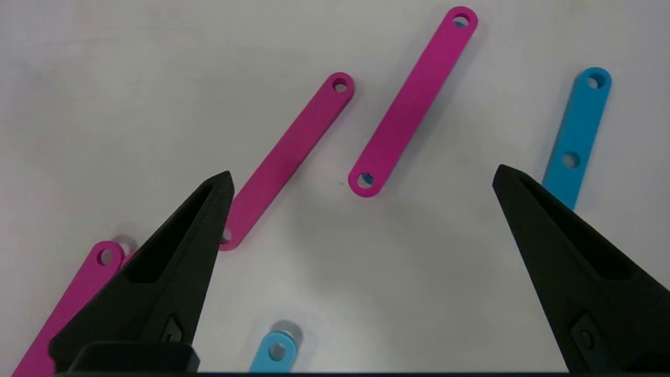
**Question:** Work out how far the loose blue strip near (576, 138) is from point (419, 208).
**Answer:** approximately 0.097 metres

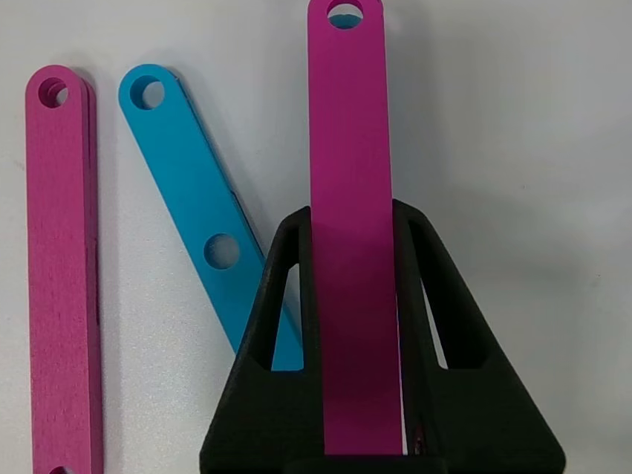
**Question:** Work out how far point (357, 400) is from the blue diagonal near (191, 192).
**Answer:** approximately 0.071 metres

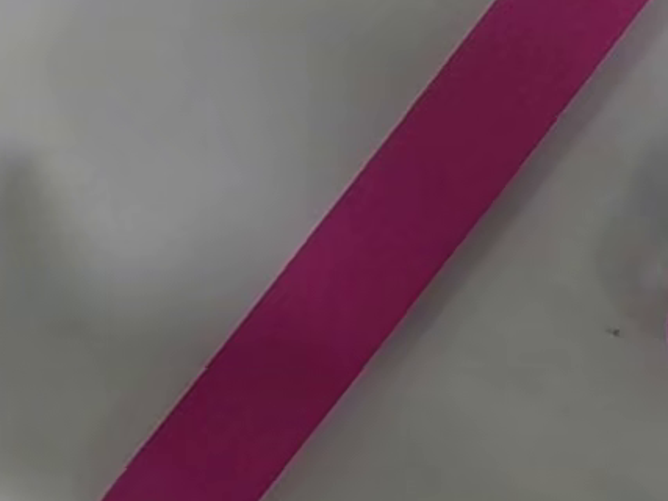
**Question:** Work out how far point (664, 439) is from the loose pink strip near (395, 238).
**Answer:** approximately 0.048 metres

